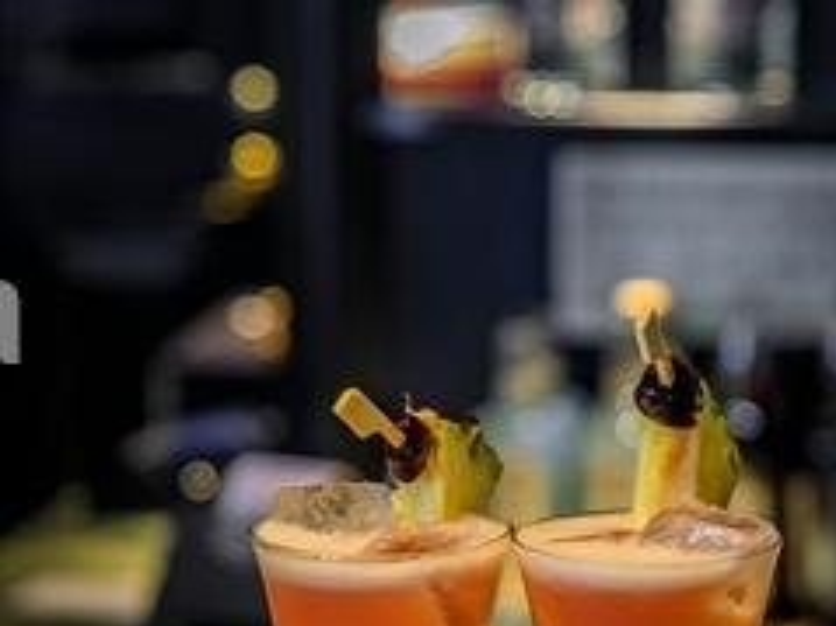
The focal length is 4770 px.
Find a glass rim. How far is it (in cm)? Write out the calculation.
Location: (655, 564)
Edges: (512, 536), (781, 540)
Size in pixels = sqrt((781 - 512)^2 + (540 - 536)^2) = 269 px
True size: about 8.0 cm
Distance from the camera = focal length * true size / size in pixels = 4770 * 8.0 / 269 = 141.9 cm
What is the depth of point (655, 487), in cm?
143.0
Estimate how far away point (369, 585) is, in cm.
141.8
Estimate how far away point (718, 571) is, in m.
1.41
